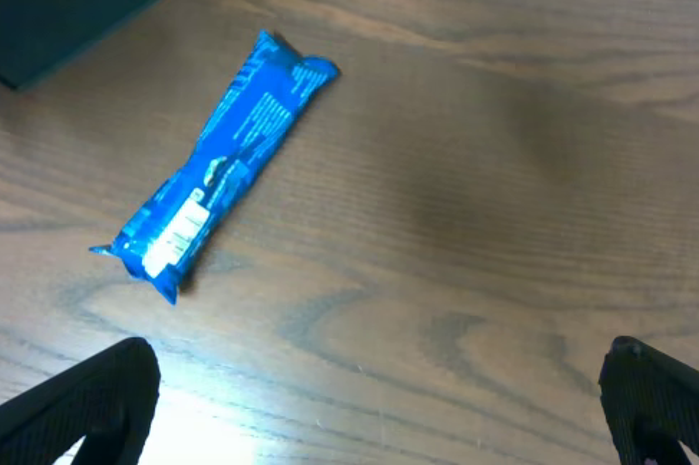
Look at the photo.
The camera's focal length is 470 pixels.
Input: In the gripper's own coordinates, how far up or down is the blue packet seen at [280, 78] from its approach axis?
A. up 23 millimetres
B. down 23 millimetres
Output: A.
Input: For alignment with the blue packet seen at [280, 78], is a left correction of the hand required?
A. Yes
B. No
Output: A.
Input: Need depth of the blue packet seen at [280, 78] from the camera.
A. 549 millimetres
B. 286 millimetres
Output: B.
